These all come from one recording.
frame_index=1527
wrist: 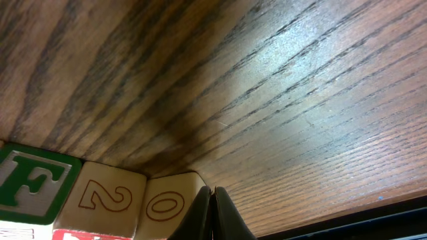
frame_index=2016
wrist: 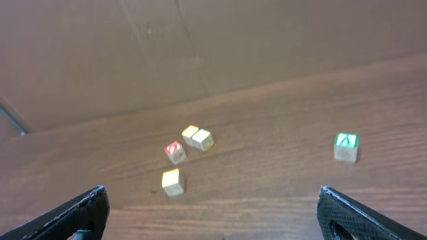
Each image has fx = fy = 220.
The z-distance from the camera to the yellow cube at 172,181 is 367 mm.
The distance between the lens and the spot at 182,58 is 615 mm.
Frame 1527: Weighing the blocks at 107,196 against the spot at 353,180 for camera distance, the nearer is the blocks at 107,196.
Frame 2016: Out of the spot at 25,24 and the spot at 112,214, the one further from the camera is the spot at 25,24.
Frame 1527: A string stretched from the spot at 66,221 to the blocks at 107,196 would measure 17 mm.
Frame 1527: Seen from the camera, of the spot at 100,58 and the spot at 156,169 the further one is the spot at 156,169.
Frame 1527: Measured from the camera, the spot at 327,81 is 73 mm away.
